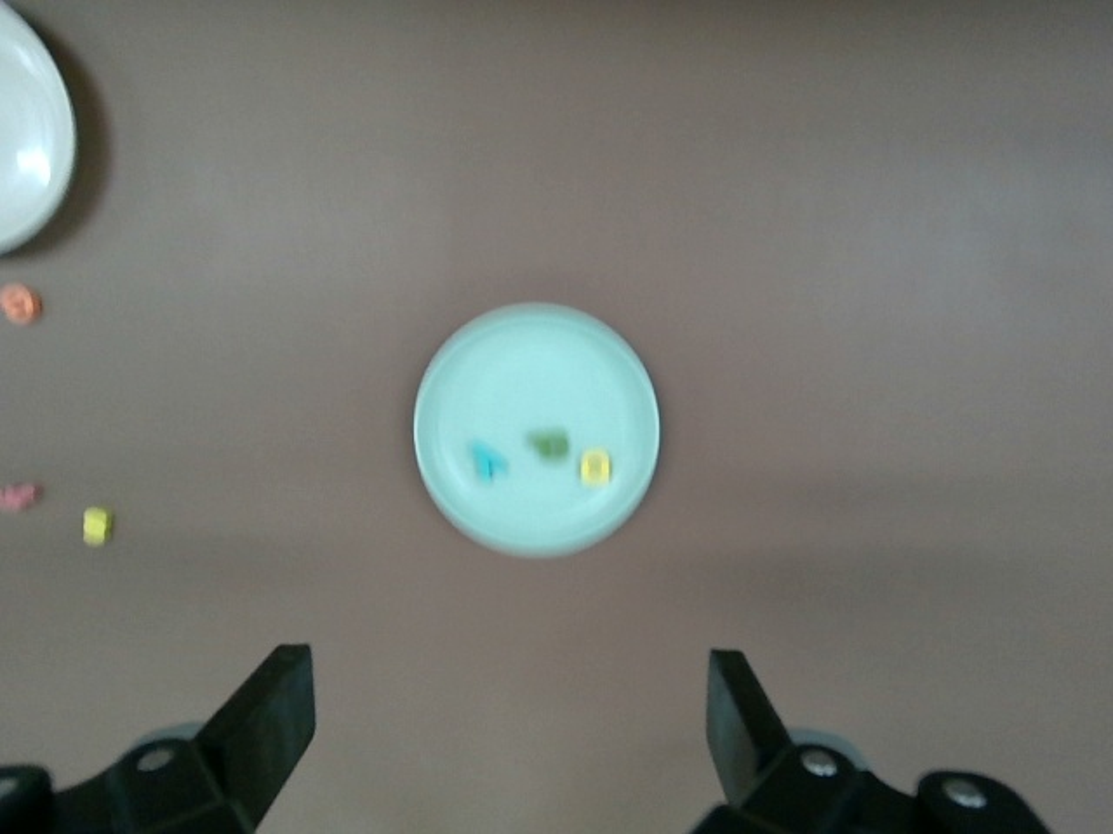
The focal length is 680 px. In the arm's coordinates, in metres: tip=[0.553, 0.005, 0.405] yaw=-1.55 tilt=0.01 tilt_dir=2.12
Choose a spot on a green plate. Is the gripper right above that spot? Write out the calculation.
Green plate: pixel (534, 416)
Spot straight below the gripper: (548, 432)
Gap right in the image ~ -0.011 m
Gap up in the image ~ 0.014 m
Image right, in the arm's axes = (cos(yaw), sin(yaw)) = (cos(-1.55), sin(-1.55)) = (0.021, -1.000)
Image up, in the arm's axes = (-sin(yaw), cos(yaw)) = (1.000, 0.021)
Move = gap right * image right + gap up * image up = -0.011 * (0.021, -1.000) + 0.014 * (1.000, 0.021) = (0.014, 0.011) m
Goal = tip + move = (0.553, 0.005) + (0.014, 0.011) = (0.567, 0.016) m
Length of the move = sqrt(0.014**2 + 0.011**2) = 0.018 m
Lined up (within 0.02 m)? 0.018 < 0.02, so yes
